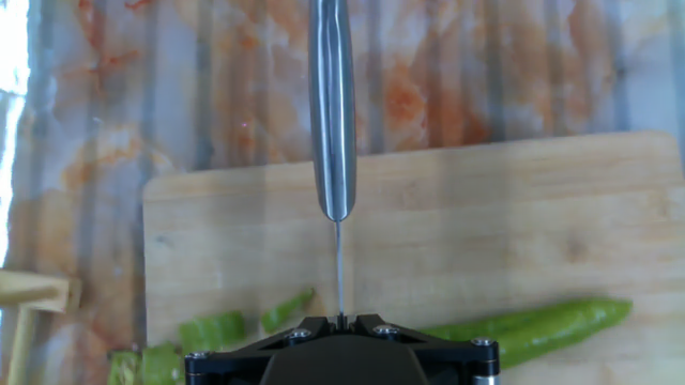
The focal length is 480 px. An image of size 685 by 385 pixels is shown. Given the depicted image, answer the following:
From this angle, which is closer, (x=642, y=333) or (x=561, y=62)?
(x=642, y=333)

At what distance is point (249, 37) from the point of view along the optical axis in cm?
34.6

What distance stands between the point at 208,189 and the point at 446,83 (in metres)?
0.175

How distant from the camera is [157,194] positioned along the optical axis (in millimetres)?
317

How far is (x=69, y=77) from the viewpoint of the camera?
1.158 ft

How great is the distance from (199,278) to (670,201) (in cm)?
29.3

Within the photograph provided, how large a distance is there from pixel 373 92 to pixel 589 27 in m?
0.151

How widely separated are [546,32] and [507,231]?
141mm

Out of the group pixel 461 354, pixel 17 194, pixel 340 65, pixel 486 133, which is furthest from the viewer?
pixel 17 194

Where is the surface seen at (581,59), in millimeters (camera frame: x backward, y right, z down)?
(-324, 157, -94)

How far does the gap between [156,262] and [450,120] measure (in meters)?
0.214

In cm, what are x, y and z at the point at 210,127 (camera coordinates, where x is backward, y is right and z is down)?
(-34.0, -9.6, -5.0)

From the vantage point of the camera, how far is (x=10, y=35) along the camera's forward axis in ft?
1.186

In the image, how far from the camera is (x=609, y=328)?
28.6 cm

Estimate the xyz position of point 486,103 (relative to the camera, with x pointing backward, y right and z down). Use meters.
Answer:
(-0.326, 0.094, -0.065)

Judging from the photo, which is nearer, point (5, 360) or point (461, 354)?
point (461, 354)

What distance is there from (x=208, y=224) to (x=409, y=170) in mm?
134

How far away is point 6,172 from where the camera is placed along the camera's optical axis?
1.138ft

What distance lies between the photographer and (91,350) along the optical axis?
12.84 inches

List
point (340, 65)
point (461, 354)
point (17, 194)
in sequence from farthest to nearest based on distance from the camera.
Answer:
1. point (17, 194)
2. point (340, 65)
3. point (461, 354)

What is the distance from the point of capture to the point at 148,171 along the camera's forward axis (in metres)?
0.339

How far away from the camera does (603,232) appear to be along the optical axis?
11.50 inches

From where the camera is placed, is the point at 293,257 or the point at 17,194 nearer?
the point at 293,257
